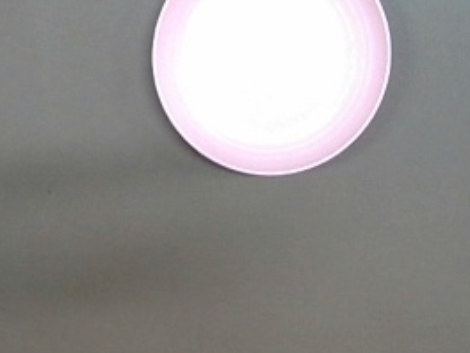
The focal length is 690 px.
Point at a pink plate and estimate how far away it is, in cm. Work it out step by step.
Location: (271, 56)
Opposite edges: (153, 54), (390, 54)
Size in the image = 390 - 153 = 237 px
Real size ≈ 19.6 cm
Distance = focal length · real size / size in the image = 690 · 19.6 / 237 = 57.1 cm
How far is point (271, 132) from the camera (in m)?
0.592
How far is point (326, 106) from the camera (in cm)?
58.7
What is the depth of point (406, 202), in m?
0.607
